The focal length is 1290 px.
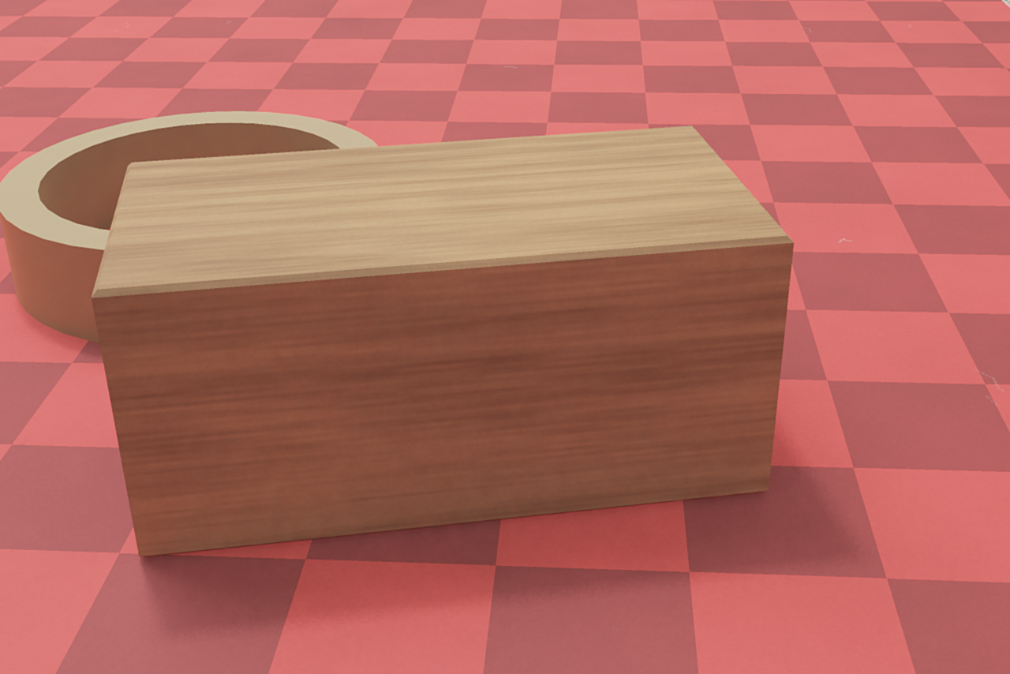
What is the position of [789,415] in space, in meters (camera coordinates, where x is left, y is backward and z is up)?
(-0.058, -0.264, -0.016)

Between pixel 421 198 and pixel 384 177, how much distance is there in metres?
0.013

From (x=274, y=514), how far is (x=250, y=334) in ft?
0.117

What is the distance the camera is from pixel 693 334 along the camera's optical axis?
22.1 cm

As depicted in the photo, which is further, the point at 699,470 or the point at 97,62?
the point at 97,62

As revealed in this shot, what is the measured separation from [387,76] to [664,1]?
15.5cm

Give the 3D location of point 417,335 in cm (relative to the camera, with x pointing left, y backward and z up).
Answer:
(1.5, -21.2, 0.0)

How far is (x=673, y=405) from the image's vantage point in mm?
227

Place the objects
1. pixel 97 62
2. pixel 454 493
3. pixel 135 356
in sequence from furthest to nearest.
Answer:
pixel 97 62
pixel 454 493
pixel 135 356

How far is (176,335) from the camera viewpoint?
0.206 meters

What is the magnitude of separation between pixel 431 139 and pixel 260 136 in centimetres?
7.2

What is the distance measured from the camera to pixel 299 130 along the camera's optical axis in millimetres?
351

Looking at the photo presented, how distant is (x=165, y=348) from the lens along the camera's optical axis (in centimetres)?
20.6

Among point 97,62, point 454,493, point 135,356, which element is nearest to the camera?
point 135,356

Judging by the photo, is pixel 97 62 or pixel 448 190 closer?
pixel 448 190

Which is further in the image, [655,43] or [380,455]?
[655,43]

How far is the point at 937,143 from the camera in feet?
1.328

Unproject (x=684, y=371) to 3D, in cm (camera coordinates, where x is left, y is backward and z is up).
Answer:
(-3.1, -22.4, -0.6)

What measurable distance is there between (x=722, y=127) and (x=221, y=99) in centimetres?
17.4

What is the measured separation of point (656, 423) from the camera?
0.749ft

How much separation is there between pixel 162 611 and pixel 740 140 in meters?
0.260

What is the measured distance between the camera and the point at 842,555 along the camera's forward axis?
0.224 m

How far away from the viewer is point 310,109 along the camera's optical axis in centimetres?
44.2
